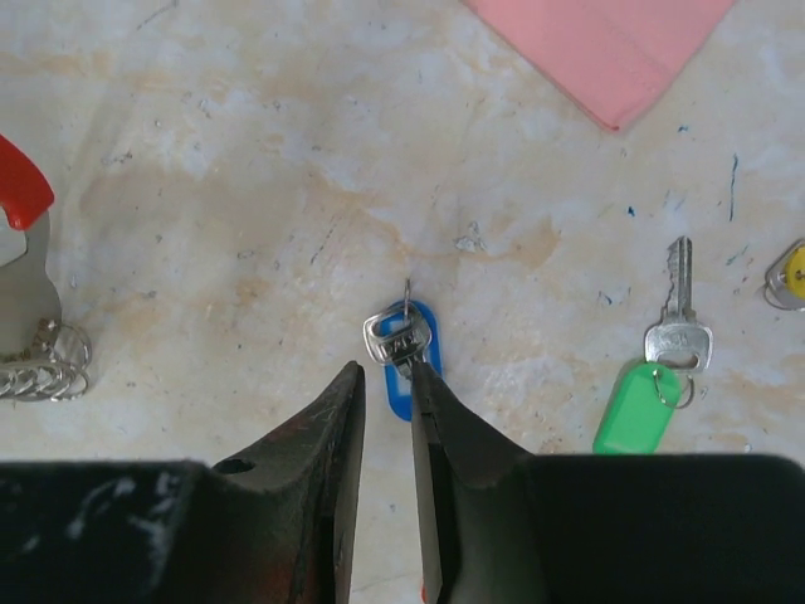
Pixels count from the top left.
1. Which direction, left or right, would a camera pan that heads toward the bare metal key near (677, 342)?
right
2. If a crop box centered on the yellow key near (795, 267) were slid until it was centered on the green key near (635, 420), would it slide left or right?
left
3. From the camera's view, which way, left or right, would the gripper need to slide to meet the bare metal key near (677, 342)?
right
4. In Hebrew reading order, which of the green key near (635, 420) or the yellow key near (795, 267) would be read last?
the green key
